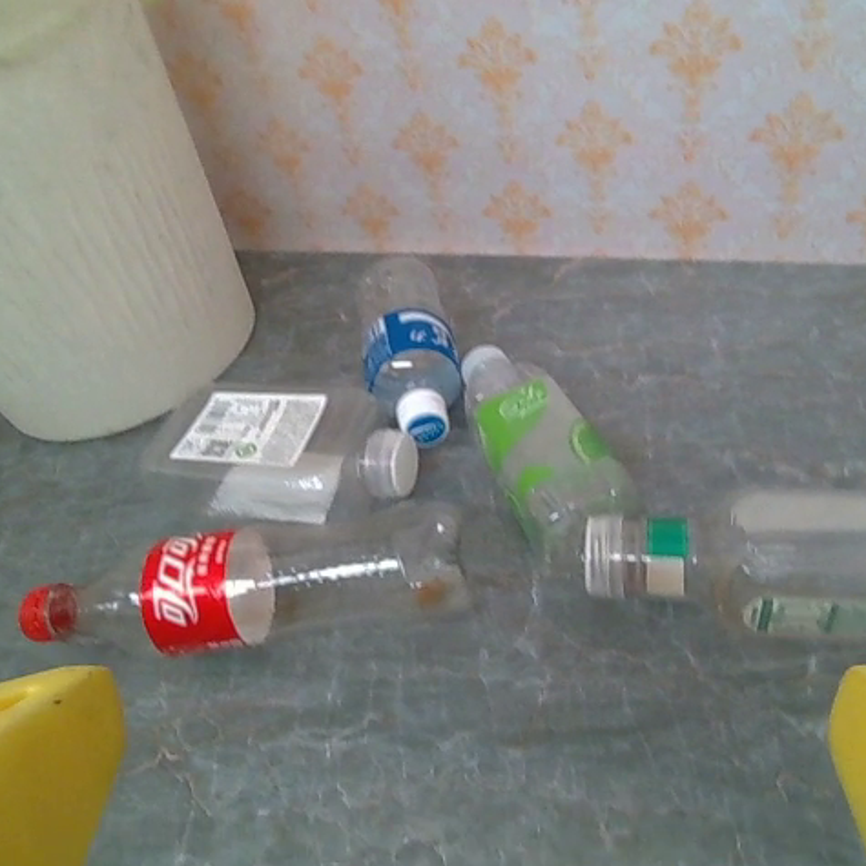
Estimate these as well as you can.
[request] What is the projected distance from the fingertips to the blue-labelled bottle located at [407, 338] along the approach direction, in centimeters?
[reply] Approximately 37 cm
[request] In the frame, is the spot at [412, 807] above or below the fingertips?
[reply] Below
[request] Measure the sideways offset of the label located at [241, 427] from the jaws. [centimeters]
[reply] Left by 14 cm
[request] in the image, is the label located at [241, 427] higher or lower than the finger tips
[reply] Higher
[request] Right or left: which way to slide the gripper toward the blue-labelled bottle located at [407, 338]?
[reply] Left
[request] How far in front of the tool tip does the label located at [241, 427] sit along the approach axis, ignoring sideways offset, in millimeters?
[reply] Approximately 330 mm
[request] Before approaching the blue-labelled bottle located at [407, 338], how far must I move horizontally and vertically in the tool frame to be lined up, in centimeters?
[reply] Left by 4 cm; down by 7 cm
